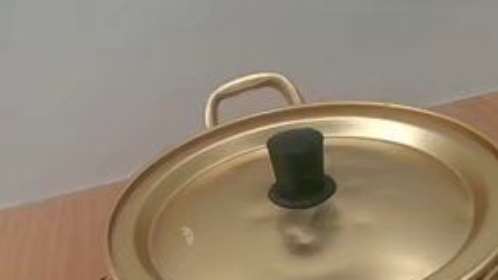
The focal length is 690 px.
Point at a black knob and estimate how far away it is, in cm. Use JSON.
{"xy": [302, 185], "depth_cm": 27.8}
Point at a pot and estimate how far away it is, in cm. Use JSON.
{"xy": [318, 247], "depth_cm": 25.9}
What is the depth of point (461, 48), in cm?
48.6
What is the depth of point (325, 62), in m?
0.479
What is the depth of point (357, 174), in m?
0.294
